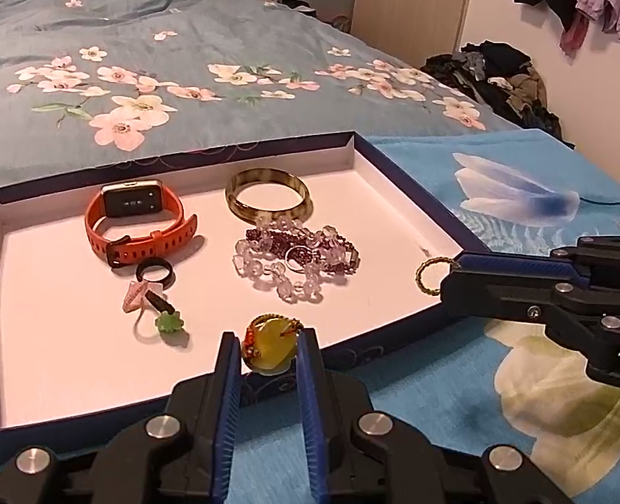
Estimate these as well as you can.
How far back from the lens is the spot at pixel 496,273? In m, please.
Close to 0.151 m.
What is the true 3D distance from the spot at pixel 245,198 to the spot at pixel 209,102? In m, please.
Roughly 0.359 m in a straight line.
Give me the direct distance from the spot at pixel 496,273 to the spot at pixel 178,292. In m, please.
Straight line: 0.170 m.
What's the distance to the spot at pixel 42,386 from the camera position? In m, please.
0.175 m, roughly.
Find the distance between the spot at pixel 184,485 and the camera. In m, please.
It's 0.069 m away.
Tell me the distance from the viewpoint to the spot at pixel 245,198. In m, please.
About 0.315 m from the camera.
If I'm looking through this camera, how far away is the spot at pixel 178,292? In m, please.
Close to 0.237 m.
How far away from the viewer does the spot at pixel 209,102 sit? In m, please.
0.606 m, roughly.
